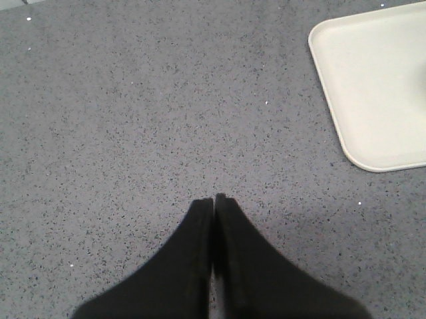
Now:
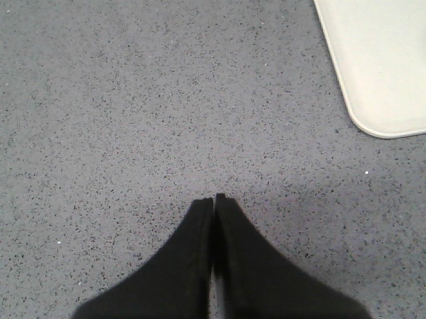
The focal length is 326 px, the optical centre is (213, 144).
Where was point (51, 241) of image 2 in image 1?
[64, 264]
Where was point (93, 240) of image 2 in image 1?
[104, 263]
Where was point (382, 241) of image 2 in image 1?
[374, 267]
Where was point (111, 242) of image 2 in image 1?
[121, 266]
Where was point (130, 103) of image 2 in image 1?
[142, 135]
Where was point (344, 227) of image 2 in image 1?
[339, 254]
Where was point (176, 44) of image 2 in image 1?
[185, 82]
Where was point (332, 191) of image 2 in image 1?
[328, 219]
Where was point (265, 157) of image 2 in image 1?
[266, 187]
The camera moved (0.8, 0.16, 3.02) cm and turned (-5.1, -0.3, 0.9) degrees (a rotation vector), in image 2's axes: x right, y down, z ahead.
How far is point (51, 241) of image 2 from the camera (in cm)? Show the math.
In image 1: (64, 264)
Lens distortion: small
Corrected for the turn = (64, 264) rotated by (5.1, 0.3, -0.9) degrees = (72, 234)
Parallax in x = 72 - 51 = 21 px
Pixels from centre = 72 - 213 = -141 px
Depth = (focal length * move right - pixels from centre * move ahead) / parallax = (326 * 0.8 - (-141) * 3.02) / 21 = (260.8 - (-425.82)) / 21 = 686.62 / 21 = 32.7 cm
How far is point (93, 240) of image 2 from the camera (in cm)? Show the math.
In image 1: (104, 263)
Lens distortion: small
Corrected for the turn = (104, 263) rotated by (5.1, 0.3, -0.9) degrees = (111, 233)
Parallax in x = 111 - 93 = 18 px
Pixels from centre = 111 - 213 = -102 px
Depth = (focal length * move right - pixels from centre * move ahead) / parallax = (326 * 0.8 - (-102) * 3.02) / 18 = (260.8 - (-308.04)) / 18 = 568.84 / 18 = 31.6 cm
